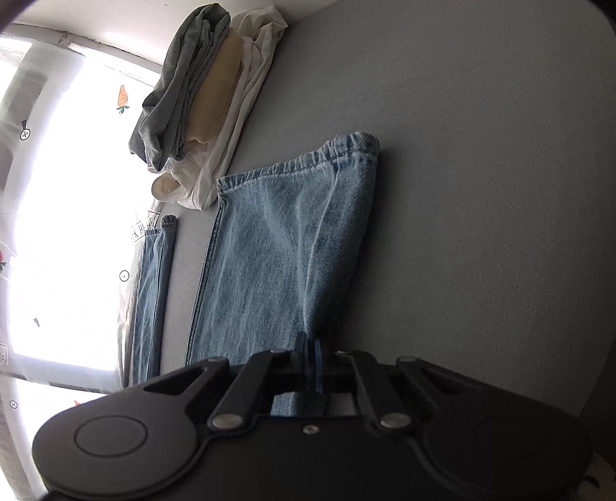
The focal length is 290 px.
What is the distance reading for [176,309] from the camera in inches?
14.72

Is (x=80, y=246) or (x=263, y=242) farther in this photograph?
(x=80, y=246)

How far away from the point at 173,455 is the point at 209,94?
379 mm

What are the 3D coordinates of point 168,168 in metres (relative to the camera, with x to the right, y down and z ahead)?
(-0.209, -0.140, 0.356)

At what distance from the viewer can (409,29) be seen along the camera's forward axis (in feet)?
0.537

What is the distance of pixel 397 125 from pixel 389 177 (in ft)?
0.124

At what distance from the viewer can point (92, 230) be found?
53.2 centimetres

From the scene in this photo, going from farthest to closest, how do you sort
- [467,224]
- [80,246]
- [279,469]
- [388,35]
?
1. [80,246]
2. [388,35]
3. [467,224]
4. [279,469]

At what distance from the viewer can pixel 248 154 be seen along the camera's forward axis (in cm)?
30.0

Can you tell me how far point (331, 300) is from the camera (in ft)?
0.469

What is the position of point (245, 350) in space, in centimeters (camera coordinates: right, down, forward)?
(-5.6, 6.7, 22.0)

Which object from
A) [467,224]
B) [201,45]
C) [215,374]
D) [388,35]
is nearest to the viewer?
[215,374]

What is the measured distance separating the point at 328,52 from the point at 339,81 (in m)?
0.068

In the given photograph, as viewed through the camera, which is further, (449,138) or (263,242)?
(263,242)

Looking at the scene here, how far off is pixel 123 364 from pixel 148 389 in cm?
75.9

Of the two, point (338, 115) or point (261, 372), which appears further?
point (338, 115)

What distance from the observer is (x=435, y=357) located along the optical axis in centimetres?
11.7

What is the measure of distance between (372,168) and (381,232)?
3.7cm

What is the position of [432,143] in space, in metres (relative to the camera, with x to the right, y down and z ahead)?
(0.065, -0.068, 0.139)

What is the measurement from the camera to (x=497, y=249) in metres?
0.106

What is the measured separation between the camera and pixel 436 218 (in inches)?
5.17

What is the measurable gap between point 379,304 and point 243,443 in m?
0.110

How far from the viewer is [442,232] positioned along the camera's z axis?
0.420ft
